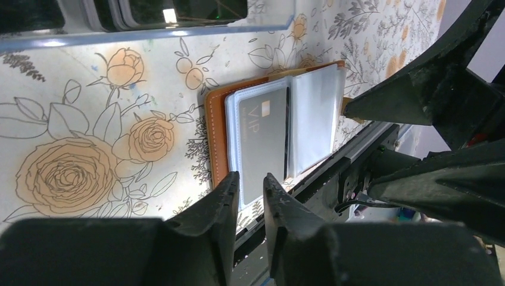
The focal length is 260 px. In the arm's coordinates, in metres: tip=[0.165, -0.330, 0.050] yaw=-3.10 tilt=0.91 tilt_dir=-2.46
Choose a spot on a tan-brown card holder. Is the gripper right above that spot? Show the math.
Tan-brown card holder: pixel (216, 127)
Going straight down, the gripper lands at: (212, 159)
Error right in the image: about 0.004 m
Error up in the image: about 0.023 m
Image right, in the arm's axes = (cos(yaw), sin(yaw)) = (cos(-3.10), sin(-3.10)) = (-0.999, -0.042)
Image up, in the arm's axes = (-sin(yaw), cos(yaw)) = (0.042, -0.999)
Move = error right * image right + error up * image up = 0.004 * (-0.999, -0.042) + 0.023 * (0.042, -0.999) = (-0.003, -0.023) m
New position = tip + move = (0.165, -0.330) + (-0.003, -0.023) = (0.162, -0.353) m
Distance to move = sqrt((-0.003)^2 + (-0.023)^2) = 0.023 m
Lined up (within 0.02 m)? 0.023 >= 0.02, so no
